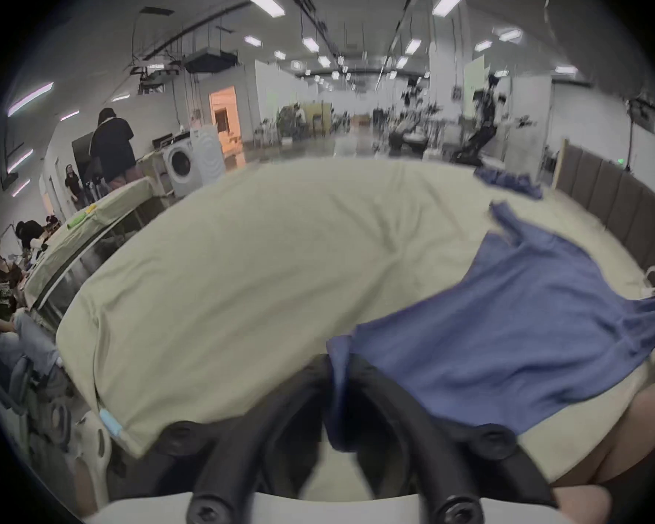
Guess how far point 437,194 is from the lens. About 498 mm.
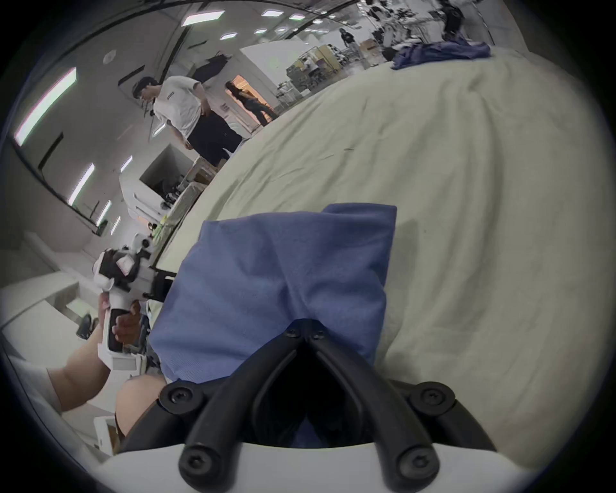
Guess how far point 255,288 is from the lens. About 120 mm.
